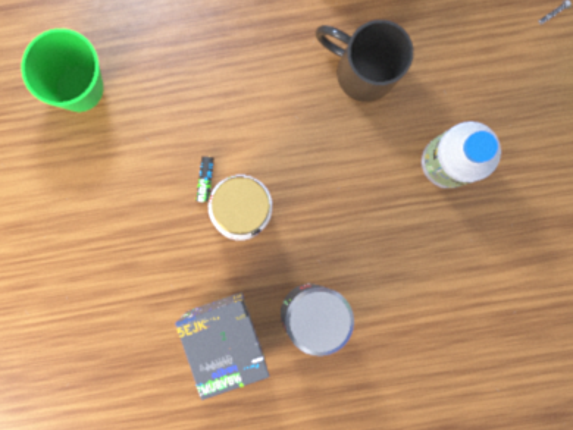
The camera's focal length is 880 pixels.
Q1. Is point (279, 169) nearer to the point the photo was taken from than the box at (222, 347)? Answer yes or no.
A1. no

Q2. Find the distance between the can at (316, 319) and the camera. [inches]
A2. ~33.6 inches

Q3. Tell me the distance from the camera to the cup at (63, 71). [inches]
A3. ~38.1 inches

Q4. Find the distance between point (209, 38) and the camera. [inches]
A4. ~38.7 inches

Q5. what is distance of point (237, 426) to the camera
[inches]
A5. ~38.0 inches

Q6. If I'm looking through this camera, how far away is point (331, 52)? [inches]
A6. ~38.1 inches

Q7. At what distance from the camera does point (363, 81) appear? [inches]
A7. ~35.2 inches

